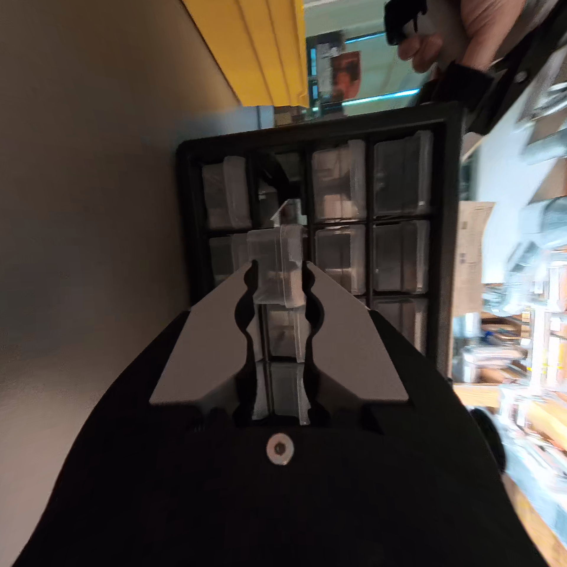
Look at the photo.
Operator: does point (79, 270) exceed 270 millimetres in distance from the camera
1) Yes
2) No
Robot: 2
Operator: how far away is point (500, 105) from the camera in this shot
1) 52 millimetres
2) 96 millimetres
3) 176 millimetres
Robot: 3
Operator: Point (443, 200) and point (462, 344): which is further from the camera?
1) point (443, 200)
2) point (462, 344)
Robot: 2
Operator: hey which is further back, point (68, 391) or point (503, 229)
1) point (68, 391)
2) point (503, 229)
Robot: 2
